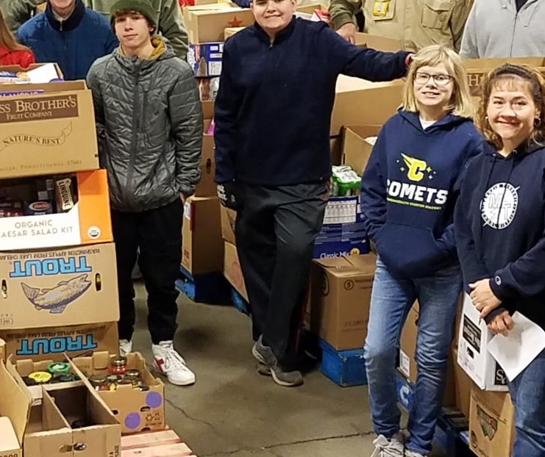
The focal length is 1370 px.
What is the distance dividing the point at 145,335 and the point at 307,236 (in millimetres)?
1023

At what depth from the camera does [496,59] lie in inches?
198

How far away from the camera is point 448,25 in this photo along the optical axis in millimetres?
5957

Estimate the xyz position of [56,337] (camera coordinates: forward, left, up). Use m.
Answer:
(4.78, 0.75, -0.38)

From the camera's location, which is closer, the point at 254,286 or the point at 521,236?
the point at 521,236

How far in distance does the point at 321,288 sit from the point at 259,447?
81 centimetres

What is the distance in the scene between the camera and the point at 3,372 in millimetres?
4351

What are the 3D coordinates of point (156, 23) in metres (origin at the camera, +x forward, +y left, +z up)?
(5.02, 0.43, 0.76)

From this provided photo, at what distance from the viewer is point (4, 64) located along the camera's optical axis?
5.20 metres

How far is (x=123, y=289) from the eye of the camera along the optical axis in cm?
525

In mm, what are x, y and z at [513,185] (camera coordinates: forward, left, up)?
(3881, -674, 121)

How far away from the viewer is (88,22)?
218 inches

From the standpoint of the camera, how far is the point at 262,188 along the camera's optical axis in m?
5.17

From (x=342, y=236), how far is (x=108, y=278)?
1141 millimetres

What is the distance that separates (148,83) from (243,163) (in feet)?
1.61

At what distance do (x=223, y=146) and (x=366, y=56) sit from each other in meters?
0.65

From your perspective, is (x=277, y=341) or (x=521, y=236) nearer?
(x=521, y=236)

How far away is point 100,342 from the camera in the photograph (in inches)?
191

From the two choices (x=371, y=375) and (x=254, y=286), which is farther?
(x=254, y=286)

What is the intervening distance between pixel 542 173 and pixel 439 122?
2.09 ft

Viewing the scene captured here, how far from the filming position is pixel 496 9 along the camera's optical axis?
536cm
